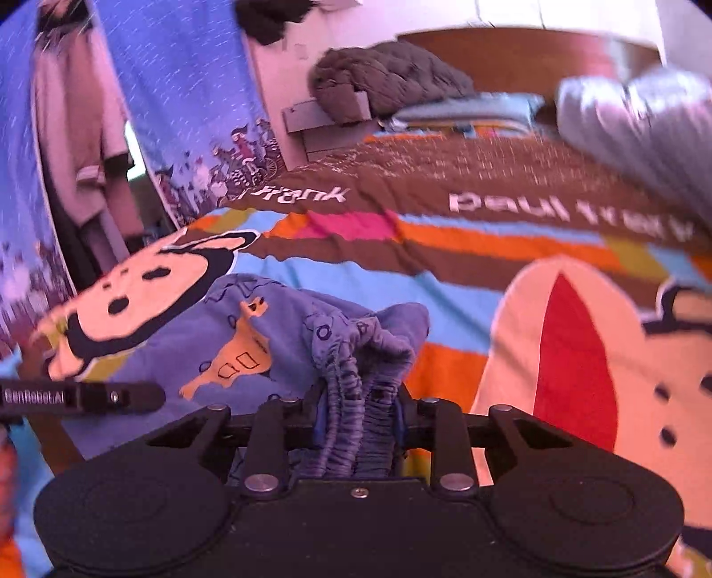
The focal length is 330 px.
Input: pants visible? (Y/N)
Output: Y
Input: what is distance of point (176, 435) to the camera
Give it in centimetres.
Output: Estimated at 7.3 centimeters.
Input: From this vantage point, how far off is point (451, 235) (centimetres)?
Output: Approximately 36.2 centimeters.
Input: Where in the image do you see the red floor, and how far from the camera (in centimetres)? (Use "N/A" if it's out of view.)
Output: N/A
